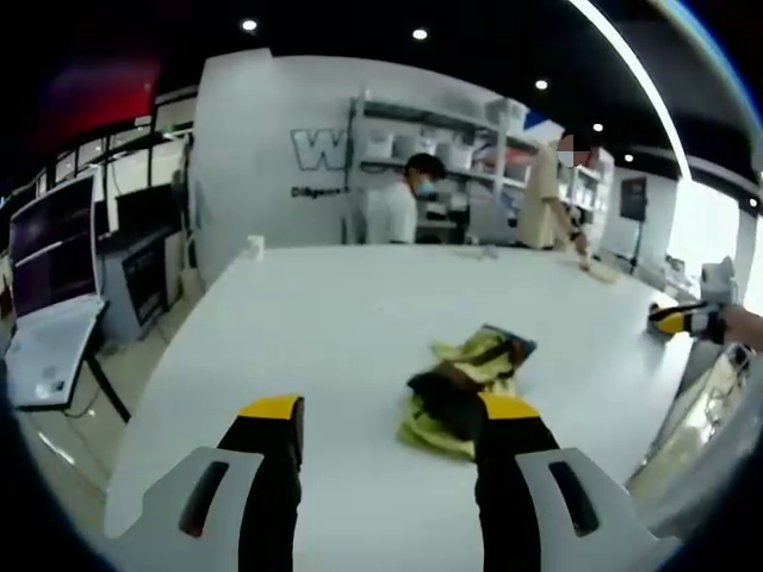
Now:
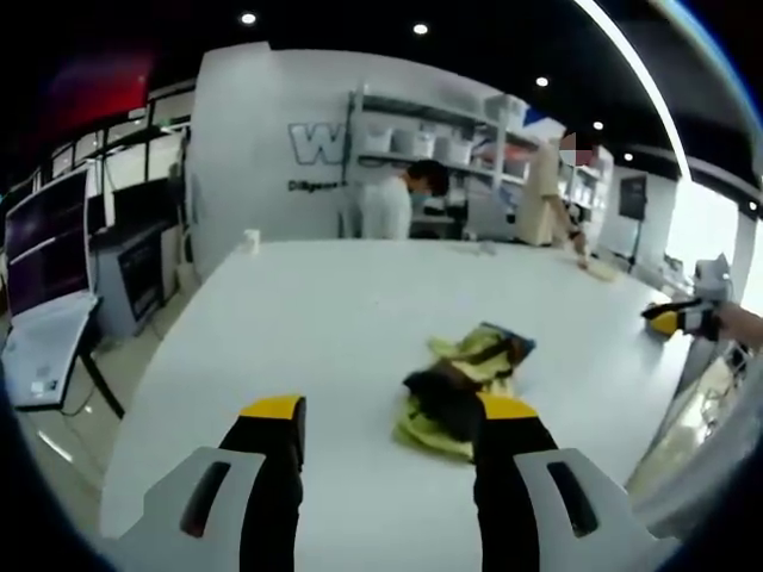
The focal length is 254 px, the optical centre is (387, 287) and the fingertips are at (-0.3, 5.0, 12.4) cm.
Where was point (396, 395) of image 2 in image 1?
[400, 396]
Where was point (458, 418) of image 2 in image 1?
[461, 418]
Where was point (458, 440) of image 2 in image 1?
[459, 439]
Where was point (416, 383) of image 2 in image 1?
[419, 384]
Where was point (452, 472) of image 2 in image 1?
[454, 471]
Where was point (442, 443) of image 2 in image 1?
[445, 442]
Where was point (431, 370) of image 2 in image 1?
[433, 371]
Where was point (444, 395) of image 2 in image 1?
[446, 395]
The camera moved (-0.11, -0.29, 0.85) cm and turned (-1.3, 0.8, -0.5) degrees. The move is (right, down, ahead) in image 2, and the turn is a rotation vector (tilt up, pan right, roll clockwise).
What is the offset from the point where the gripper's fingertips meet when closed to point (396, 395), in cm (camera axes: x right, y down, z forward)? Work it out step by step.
Same point in image 1: (400, 396)
Lens distortion: small
Without the rotation = (400, 396) rotated by (1.3, -0.8, 0.5) degrees = (395, 389)
Shift in y = 389 - 395 = -6 px, too small to triangulate
Depth: about 36.0 cm
Right of the camera: about 1.3 cm
Down from the camera: about 16.2 cm
From the fingertips = (right, down, depth) - fingertips = (1.3, 16.2, 36.0) - (-0.3, 5.0, 12.4) = (1.6, 11.2, 23.6) cm
Between the fingers? no
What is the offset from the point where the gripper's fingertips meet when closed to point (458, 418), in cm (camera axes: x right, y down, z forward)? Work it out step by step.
Same point in image 1: (461, 418)
Lens distortion: too large to triangulate
Depth: about 28.8 cm
Right of the camera: about 9.1 cm
Down from the camera: about 17.0 cm
From the fingertips = (right, down, depth) - fingertips = (9.1, 17.0, 28.8) - (-0.3, 5.0, 12.4) = (9.4, 12.0, 16.4) cm
Between the fingers? no
